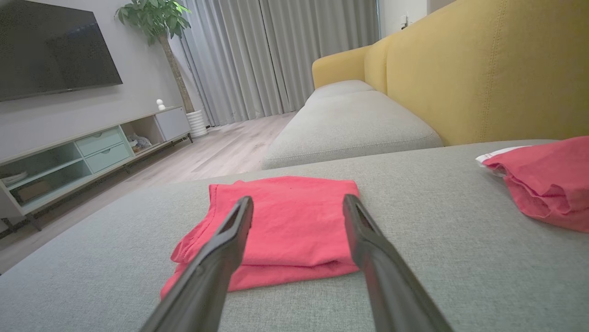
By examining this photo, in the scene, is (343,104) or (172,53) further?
(172,53)

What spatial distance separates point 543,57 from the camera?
425 millimetres

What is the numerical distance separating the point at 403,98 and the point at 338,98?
0.356m

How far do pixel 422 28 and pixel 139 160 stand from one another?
3013 millimetres

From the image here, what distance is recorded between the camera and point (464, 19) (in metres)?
0.526

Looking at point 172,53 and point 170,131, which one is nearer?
point 170,131

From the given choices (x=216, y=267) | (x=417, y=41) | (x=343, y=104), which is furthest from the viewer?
(x=343, y=104)

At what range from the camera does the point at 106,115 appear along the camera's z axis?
2.275 meters

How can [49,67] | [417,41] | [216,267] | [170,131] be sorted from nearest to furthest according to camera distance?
1. [216,267]
2. [417,41]
3. [49,67]
4. [170,131]

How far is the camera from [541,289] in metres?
0.162

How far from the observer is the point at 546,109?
1.517 feet

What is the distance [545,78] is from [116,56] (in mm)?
3432

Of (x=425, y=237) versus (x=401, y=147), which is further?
(x=401, y=147)

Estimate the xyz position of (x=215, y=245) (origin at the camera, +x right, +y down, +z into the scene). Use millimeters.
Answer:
(-28, 21, 78)

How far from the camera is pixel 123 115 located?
96.86 inches

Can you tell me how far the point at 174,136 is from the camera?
275.7cm

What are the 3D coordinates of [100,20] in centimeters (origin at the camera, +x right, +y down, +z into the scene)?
(-206.6, -173.8, 227.3)

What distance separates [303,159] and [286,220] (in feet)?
1.458

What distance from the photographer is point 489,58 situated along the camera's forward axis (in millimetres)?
467

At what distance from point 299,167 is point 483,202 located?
310 millimetres

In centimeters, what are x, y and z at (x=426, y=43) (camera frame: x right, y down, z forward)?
(44.8, -47.8, 75.1)

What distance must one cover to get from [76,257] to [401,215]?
48.4 centimetres

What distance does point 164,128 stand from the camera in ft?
8.516
